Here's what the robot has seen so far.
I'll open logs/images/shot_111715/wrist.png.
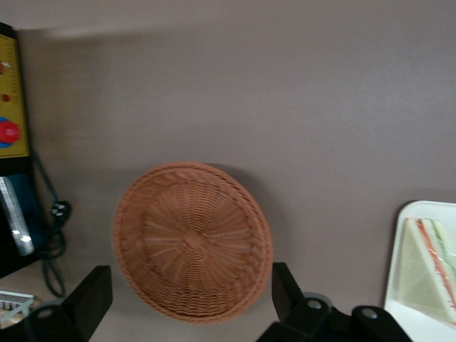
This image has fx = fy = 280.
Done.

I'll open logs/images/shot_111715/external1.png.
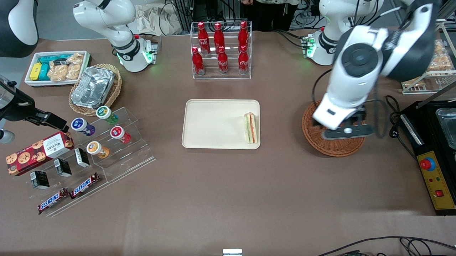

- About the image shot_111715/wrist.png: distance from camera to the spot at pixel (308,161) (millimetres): 467
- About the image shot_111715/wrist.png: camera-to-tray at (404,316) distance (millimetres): 465
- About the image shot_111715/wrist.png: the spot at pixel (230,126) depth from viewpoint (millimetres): 487
